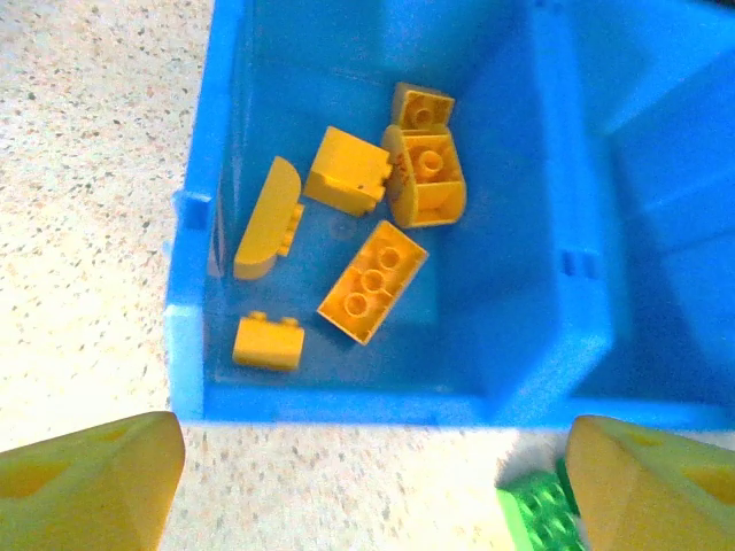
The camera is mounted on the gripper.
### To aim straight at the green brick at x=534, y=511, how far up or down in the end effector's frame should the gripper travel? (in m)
down 0.152

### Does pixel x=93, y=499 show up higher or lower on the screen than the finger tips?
lower

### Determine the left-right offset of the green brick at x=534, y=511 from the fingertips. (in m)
right 0.088

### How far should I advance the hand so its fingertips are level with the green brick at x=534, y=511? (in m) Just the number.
0.091

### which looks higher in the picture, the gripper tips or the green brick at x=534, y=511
the gripper tips

